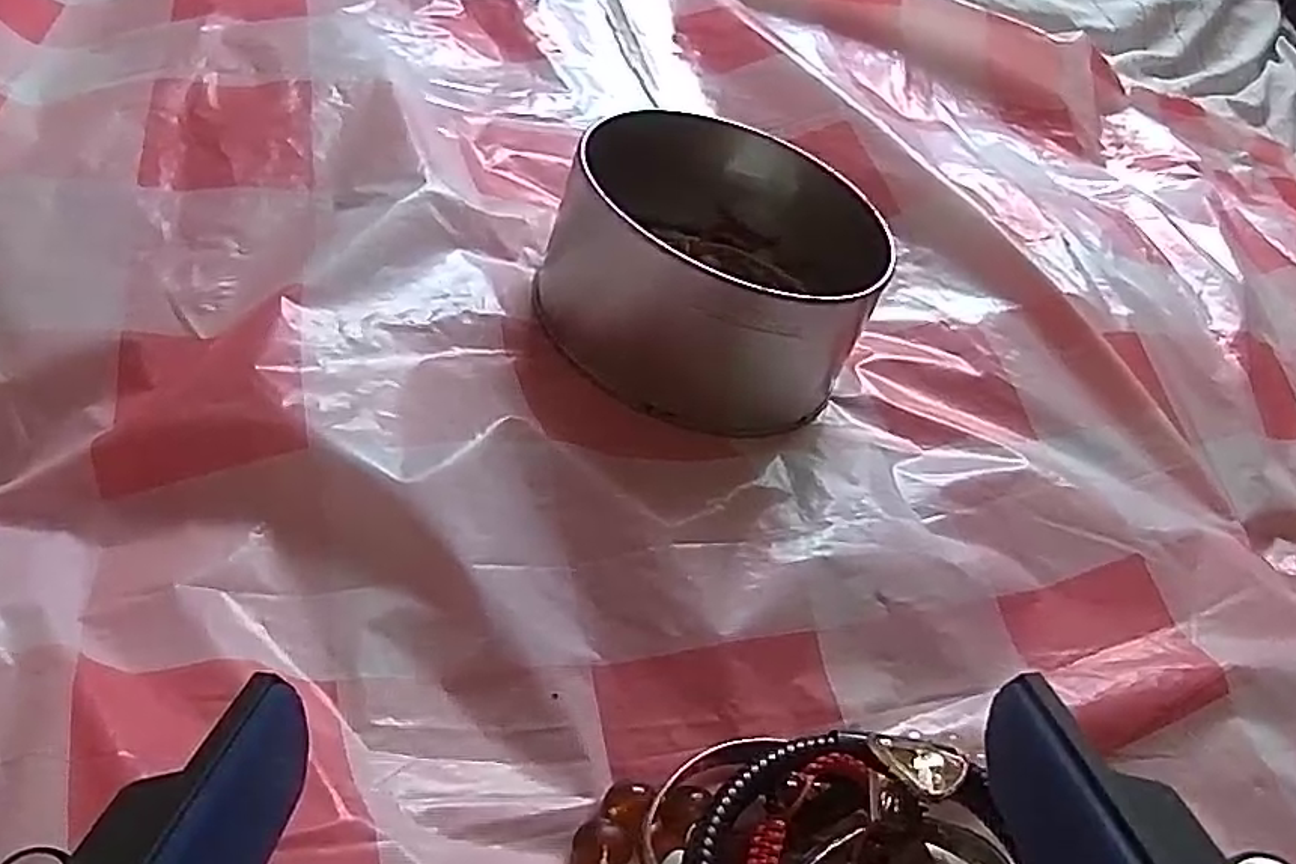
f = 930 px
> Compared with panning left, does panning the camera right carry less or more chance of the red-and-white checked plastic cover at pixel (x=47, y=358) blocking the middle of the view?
less
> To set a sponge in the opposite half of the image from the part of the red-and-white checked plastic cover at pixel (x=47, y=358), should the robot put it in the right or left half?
right
